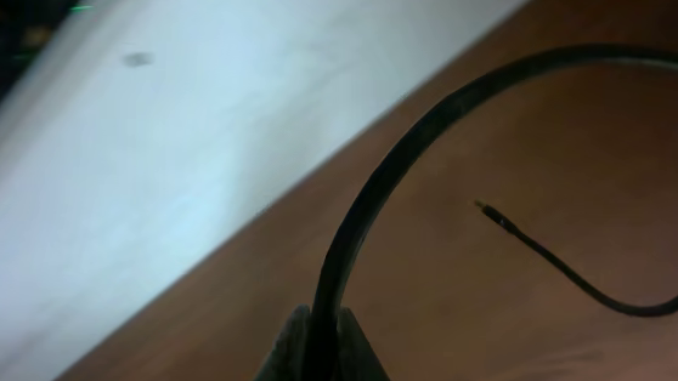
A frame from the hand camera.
From where the camera is, is pixel (22,121) the more distant one compared to pixel (297,104)?

no

From where this photo was taken, how far away is pixel (41,170)?

approx. 49.1 cm

I'd like the distance from the camera to pixel (208,202).

approx. 65.1 cm

